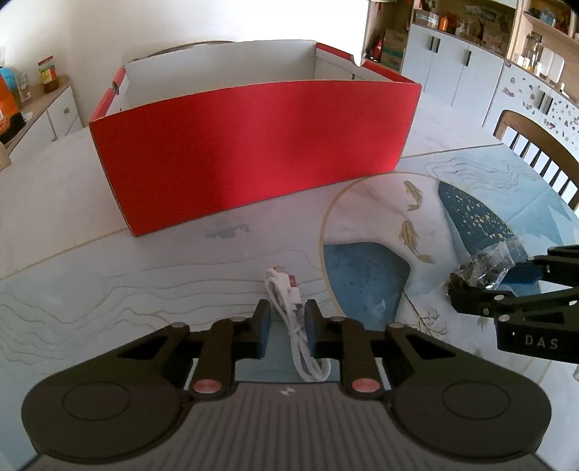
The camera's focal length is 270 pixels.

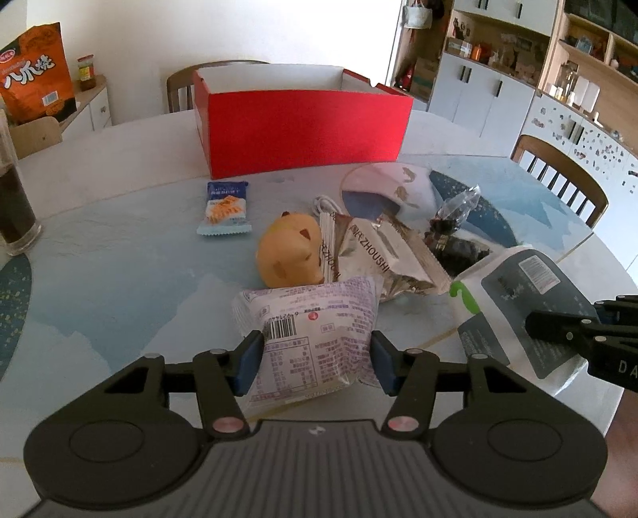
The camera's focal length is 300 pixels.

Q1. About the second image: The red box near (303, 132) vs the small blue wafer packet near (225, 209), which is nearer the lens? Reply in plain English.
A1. Between the red box near (303, 132) and the small blue wafer packet near (225, 209), the one closer to the camera is the small blue wafer packet.

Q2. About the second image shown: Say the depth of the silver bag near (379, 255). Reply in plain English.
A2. Along the camera's viewing axis, the silver bag near (379, 255) is 229 mm out.

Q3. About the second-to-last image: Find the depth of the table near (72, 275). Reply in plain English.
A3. The camera sees the table near (72, 275) at a depth of 173 mm.

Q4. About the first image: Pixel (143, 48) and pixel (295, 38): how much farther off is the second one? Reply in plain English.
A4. Subtracting the depth of pixel (143, 48) from that of pixel (295, 38) gives 217 mm.

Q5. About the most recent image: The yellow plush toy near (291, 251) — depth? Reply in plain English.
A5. The yellow plush toy near (291, 251) lies at roughly 196 mm from the camera.

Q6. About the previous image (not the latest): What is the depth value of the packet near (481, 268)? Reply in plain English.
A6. The camera depth at the packet near (481, 268) is 158 mm.

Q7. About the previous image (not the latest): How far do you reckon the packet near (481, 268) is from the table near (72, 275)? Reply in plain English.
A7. The distance separating the packet near (481, 268) and the table near (72, 275) is roughly 319 mm.

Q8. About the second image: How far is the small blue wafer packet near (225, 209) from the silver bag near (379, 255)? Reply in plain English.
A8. The small blue wafer packet near (225, 209) and the silver bag near (379, 255) are 148 mm apart.

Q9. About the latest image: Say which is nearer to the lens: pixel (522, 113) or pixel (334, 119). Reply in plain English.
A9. Of pixel (522, 113) and pixel (334, 119), the shallower in depth is pixel (334, 119).

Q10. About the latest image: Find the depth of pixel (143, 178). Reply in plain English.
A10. The camera depth at pixel (143, 178) is 325 mm.

